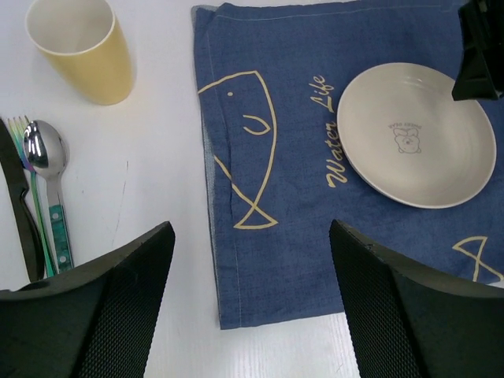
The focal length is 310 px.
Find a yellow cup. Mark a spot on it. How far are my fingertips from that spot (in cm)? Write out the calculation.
Where the fingertips would meet: pixel (250, 228), depth ≈ 14.9 cm
Yellow cup: pixel (77, 33), depth ≈ 32.7 cm
Ahead = object depth - fingertip depth = 32.7 - 14.9 = 17.8 cm
Right of the fingertips ≈ -18.9 cm
Down from the fingertips ≈ -18.7 cm
Total distance = √(ahead² + right² + down²) = √(17.8² + (-18.9)² + (-18.7)²) = 32.0 cm
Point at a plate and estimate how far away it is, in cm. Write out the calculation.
Location: (419, 145)
Edges: (354, 79), (477, 193)
Span in pixels = √((477 - 354)² + (193 - 79)²) = 168 px
Physical span ≈ 19.8 cm
Distance from the camera = focal length · physical span / span in pixels = 310 · 19.8 / 168 = 36.5 cm
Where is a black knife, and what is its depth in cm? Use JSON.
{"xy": [11, 163], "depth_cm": 33.4}
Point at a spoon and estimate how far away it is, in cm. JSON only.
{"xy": [44, 149], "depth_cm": 32.5}
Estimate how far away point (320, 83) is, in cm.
40.7
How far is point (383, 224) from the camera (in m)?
0.35
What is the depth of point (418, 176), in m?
0.37
